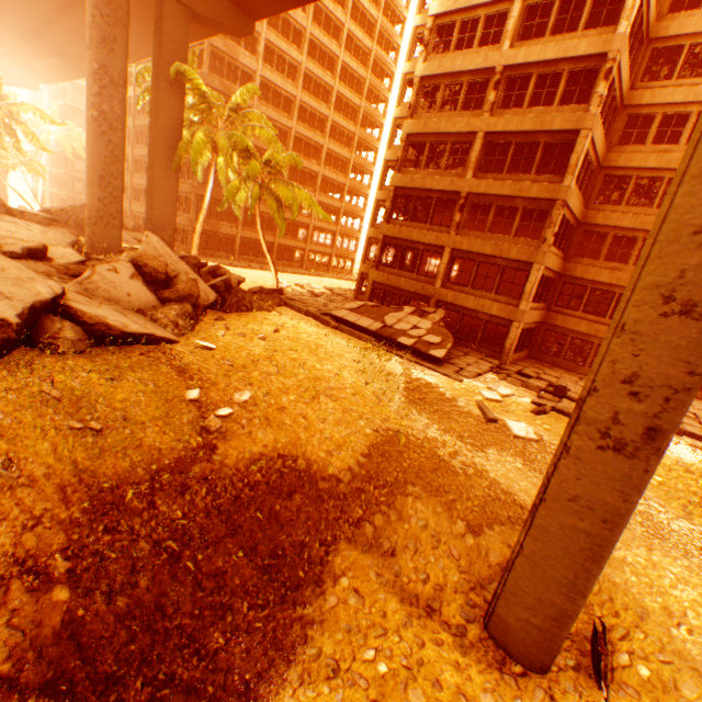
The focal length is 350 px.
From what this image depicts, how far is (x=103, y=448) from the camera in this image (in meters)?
6.03

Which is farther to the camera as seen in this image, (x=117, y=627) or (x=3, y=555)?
(x=117, y=627)

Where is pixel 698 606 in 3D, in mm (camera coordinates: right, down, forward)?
(6900, 5069, 6977)

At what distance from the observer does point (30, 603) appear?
443 centimetres

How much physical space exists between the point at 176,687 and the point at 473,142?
23345mm

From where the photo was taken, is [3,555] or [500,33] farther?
[500,33]

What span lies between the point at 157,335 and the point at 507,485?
32.8ft

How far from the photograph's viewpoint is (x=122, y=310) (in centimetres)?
931

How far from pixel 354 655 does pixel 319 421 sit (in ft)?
15.6

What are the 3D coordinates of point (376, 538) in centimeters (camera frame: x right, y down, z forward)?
(57, 414, 777)

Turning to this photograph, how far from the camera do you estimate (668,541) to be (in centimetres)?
862

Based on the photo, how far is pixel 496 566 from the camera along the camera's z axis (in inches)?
305

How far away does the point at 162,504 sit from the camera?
20.0ft

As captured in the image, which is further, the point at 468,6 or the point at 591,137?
the point at 468,6

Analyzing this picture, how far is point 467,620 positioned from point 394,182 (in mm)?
22054

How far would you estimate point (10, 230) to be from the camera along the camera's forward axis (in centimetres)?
1702

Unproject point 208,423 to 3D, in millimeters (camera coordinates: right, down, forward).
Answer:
(-3062, 1572, 7566)

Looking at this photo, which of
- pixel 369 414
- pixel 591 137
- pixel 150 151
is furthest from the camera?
pixel 150 151

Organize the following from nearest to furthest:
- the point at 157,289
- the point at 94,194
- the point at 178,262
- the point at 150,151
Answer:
1. the point at 157,289
2. the point at 178,262
3. the point at 94,194
4. the point at 150,151

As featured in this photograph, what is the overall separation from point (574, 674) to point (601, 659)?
588 millimetres

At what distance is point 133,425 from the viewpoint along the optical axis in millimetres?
6605

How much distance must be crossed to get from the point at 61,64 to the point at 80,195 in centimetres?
2146

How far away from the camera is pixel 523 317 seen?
18234 mm
